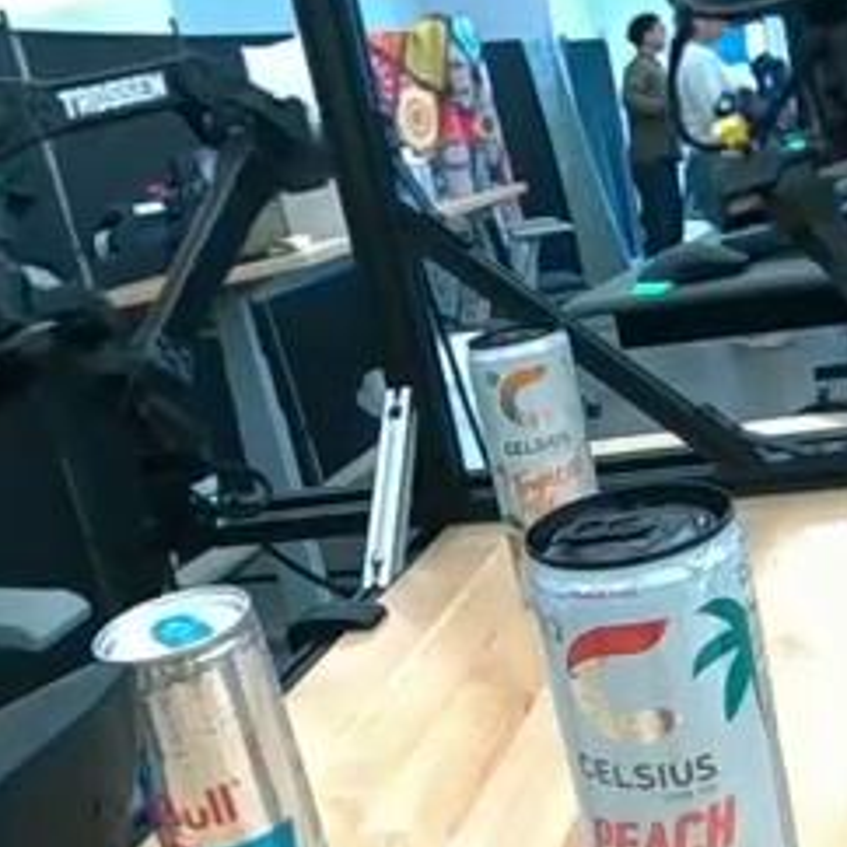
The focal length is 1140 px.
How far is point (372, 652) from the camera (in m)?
0.657
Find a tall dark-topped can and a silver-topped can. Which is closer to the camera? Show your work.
Tall dark-topped can: pixel (638, 575), depth: about 26.9 cm
Silver-topped can: pixel (225, 803), depth: about 36.3 cm
Comparison: 26.9 < 36.3
Closer to the camera: tall dark-topped can
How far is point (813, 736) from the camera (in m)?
0.465
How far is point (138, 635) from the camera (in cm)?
35.6
